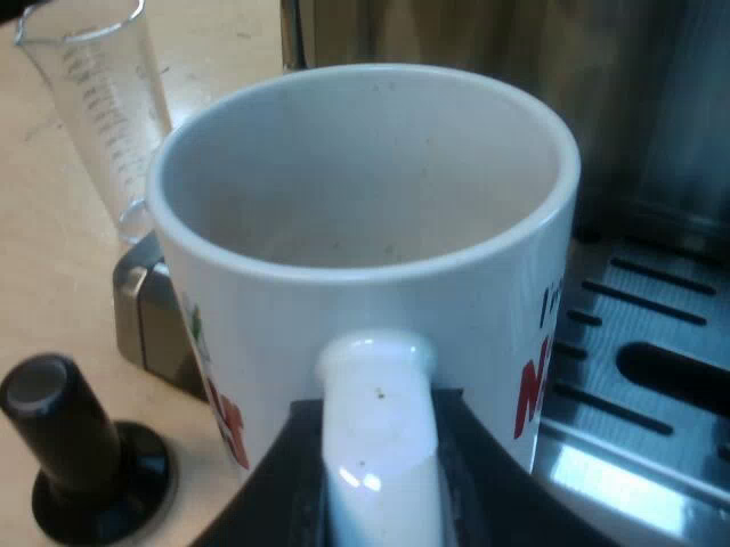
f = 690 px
Measured from the camera, the point at 191,251 is 11.2cm away.
Seen from the camera, the point at 9,193 lies at a depth of 40.0cm.
Measured from the camera, the closer of the point at 637,410 and the point at 682,140 is the point at 637,410.
The range from the camera to the point at 457,523 is 8.1cm.
The point at 345,296 and the point at 96,172 differ in depth, and the closer of them is the point at 345,296.
